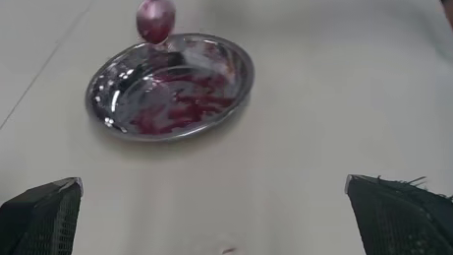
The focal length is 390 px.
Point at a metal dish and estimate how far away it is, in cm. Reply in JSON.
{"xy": [171, 92], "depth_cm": 33.5}
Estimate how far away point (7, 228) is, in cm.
6.9
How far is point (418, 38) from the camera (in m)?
0.343
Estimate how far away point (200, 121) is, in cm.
30.6
